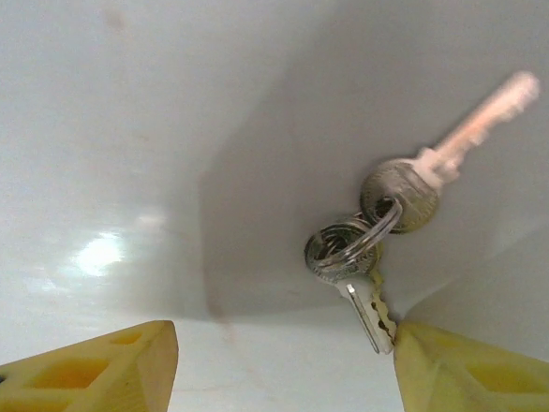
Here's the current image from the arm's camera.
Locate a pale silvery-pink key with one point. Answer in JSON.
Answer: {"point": [457, 139]}
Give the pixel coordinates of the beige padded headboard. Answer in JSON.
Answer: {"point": null}
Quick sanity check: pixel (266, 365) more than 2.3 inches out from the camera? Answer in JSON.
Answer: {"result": true}
